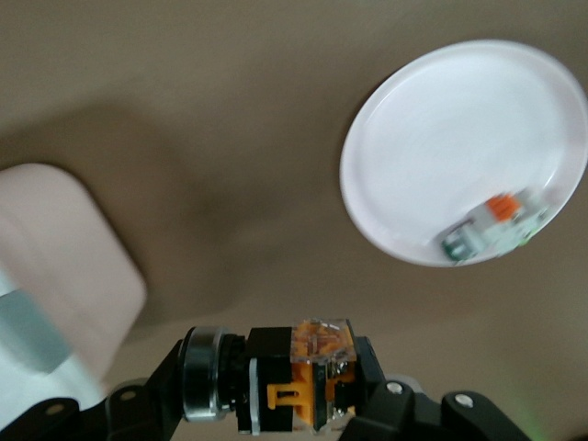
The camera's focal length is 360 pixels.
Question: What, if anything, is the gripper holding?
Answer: The gripper is holding a small component with black, orange and transparent parts.

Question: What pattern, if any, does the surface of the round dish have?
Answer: Plain, no pattern

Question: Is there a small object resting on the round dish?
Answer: Yes, a small object is resting on the round dish.

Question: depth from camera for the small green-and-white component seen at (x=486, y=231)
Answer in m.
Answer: 0.290 m

